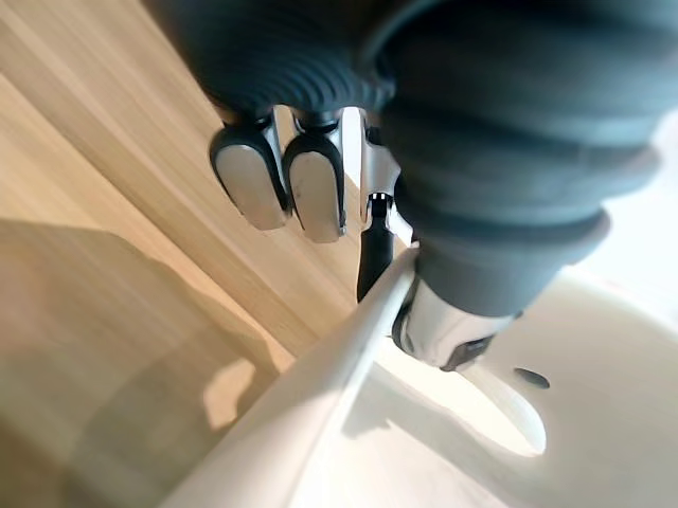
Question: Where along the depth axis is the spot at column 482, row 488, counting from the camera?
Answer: The camera is 13.5 centimeters from the spot at column 482, row 488.

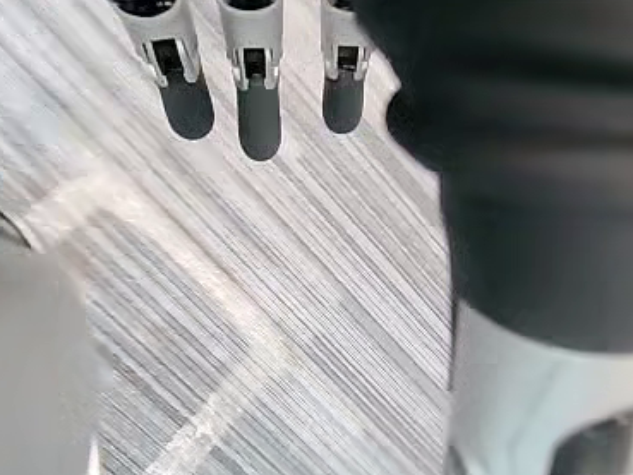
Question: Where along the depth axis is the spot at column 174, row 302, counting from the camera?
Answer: The camera is 53.2 centimeters from the spot at column 174, row 302.

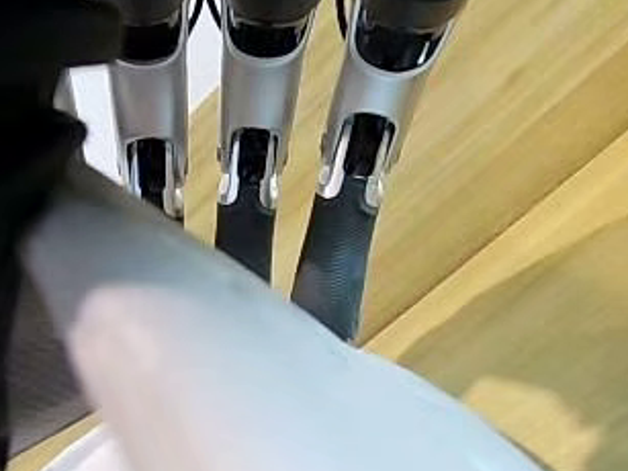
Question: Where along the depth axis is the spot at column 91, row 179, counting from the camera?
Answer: The camera is 6.9 centimeters from the spot at column 91, row 179.

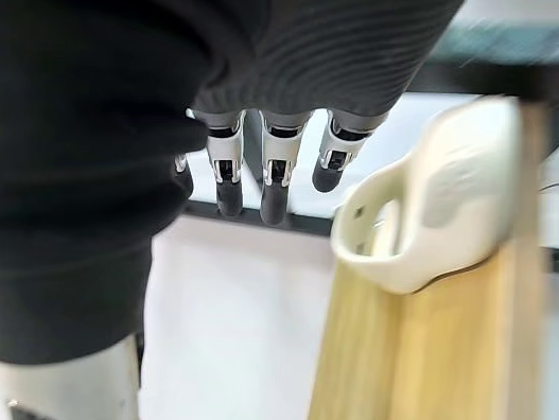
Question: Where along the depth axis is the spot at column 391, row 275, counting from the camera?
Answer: The camera is 24.8 centimeters from the spot at column 391, row 275.

